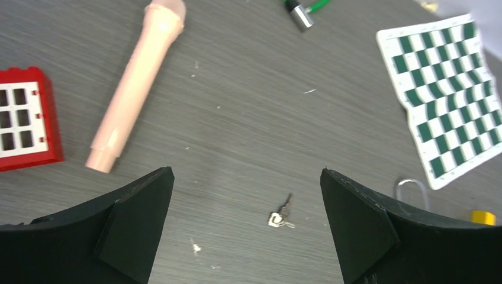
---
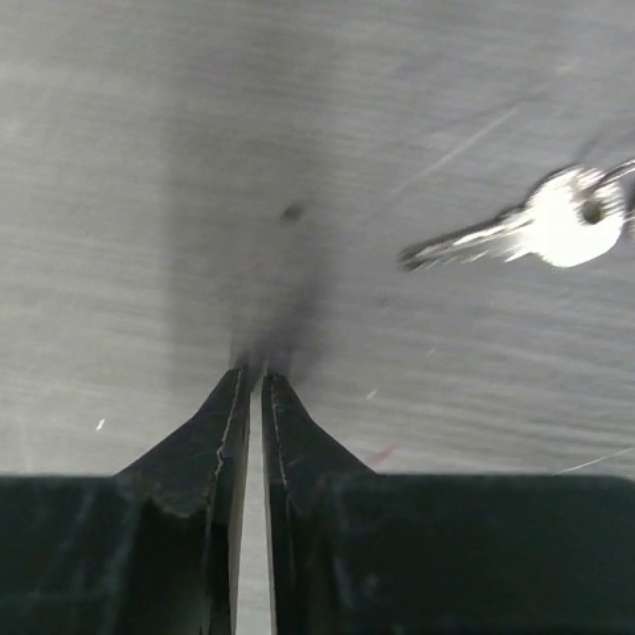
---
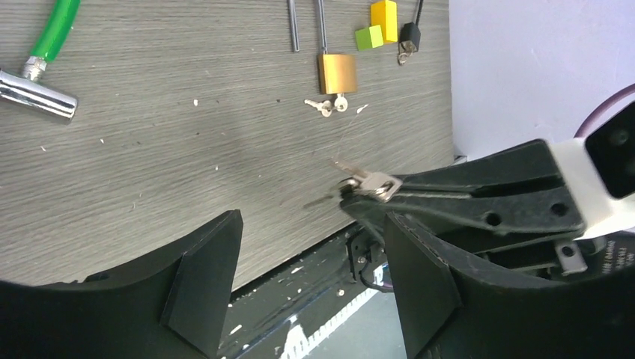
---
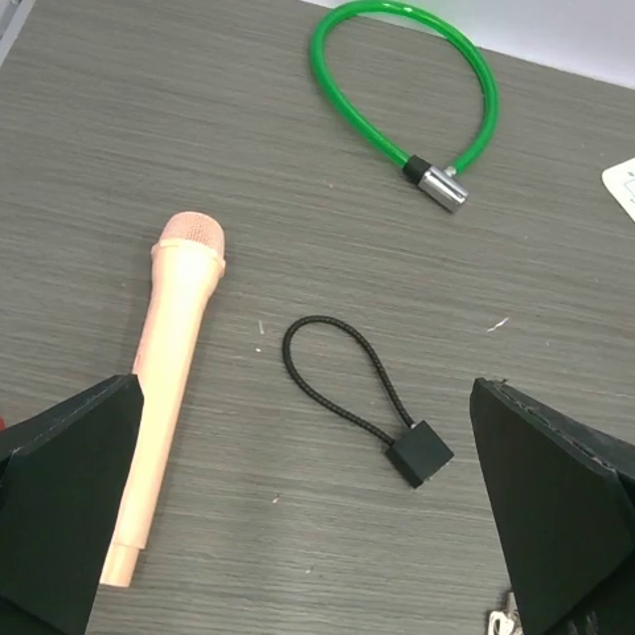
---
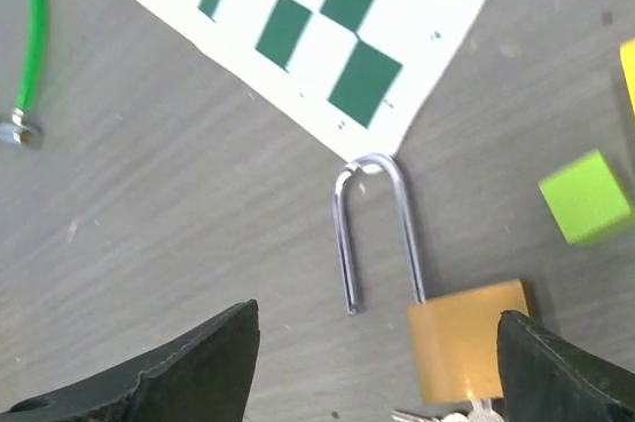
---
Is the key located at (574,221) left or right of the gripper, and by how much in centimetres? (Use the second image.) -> 7.0 right
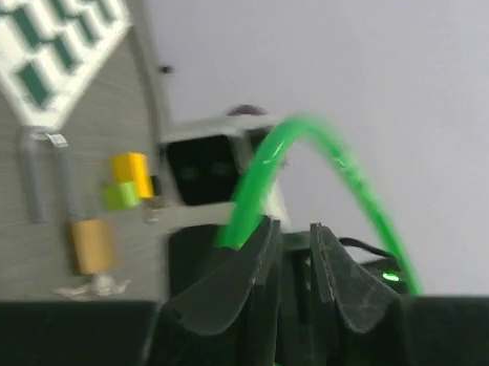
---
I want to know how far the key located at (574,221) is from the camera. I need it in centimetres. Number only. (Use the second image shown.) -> 12.2
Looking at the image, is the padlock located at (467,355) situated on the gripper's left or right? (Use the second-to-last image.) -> right
